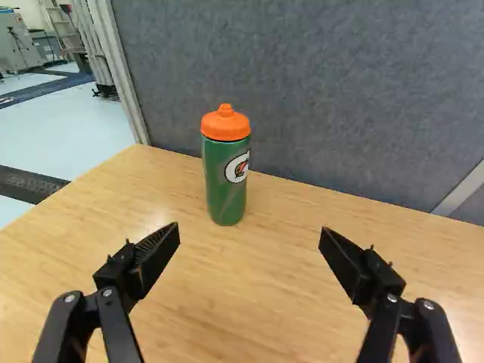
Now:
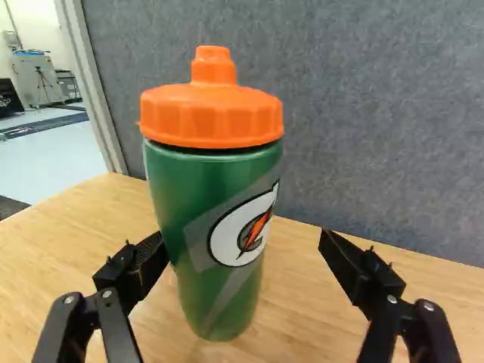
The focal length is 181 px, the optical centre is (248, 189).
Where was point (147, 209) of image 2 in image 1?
[173, 168]
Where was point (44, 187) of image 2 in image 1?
[47, 157]
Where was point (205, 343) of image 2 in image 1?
[219, 227]
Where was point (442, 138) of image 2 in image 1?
[352, 123]
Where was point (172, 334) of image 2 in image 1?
[203, 224]
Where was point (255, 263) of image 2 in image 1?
[241, 184]
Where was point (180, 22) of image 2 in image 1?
[192, 42]
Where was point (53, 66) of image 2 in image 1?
[25, 25]
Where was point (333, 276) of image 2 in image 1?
[286, 202]
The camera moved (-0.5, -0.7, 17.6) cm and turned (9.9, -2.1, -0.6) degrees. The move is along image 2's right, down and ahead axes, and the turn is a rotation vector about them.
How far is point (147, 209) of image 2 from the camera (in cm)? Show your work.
Same point in image 1: (173, 168)
Lens distortion: small
Without the rotation = (173, 168) rotated by (-9.9, 2.1, 0.6) degrees = (181, 199)
Disparity in x = 181 - 147 = 34 px
Pixels from centre = 181 - 248 = -67 px
Depth = (focal length × move right - pixels from centre × move ahead) / disparity = (181 × (-0.5) - (-67) × 17.6) / 34 = (-90.5 - (-1179.2)) / 34 = 1088.7 / 34 = 32.0 cm
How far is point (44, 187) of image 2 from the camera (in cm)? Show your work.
Same point in image 1: (47, 157)
Lens distortion: too large to triangulate
Estimated depth ≈ 151.0 cm
